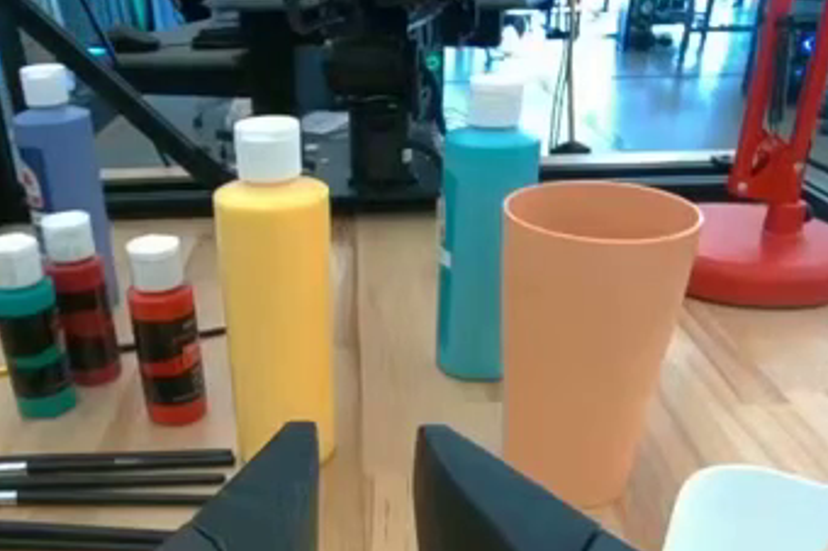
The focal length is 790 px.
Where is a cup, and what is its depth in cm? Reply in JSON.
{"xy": [592, 323], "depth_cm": 30.5}
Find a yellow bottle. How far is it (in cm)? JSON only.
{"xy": [271, 276], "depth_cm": 33.3}
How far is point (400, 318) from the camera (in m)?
0.53
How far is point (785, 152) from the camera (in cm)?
53.2
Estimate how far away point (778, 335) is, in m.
0.49
